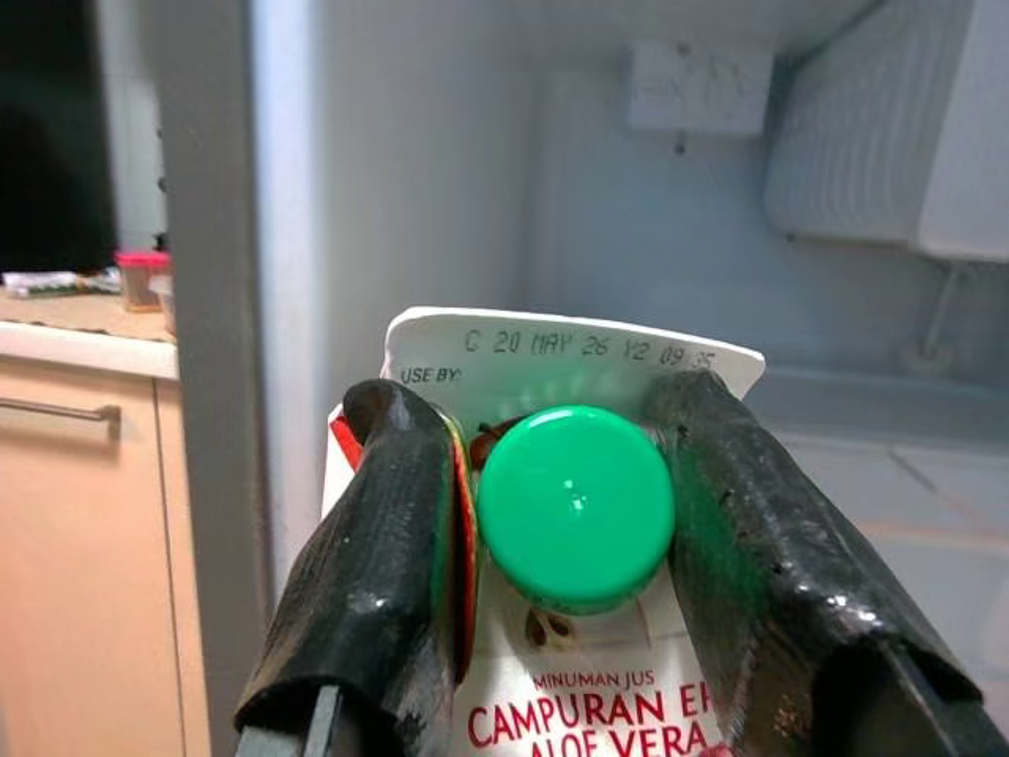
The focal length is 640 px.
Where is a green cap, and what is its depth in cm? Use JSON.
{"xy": [577, 507], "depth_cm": 8.3}
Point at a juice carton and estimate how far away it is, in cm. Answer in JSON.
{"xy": [590, 633], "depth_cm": 9.1}
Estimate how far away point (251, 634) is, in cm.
16.0
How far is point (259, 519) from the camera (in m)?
0.152
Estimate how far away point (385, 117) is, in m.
0.172
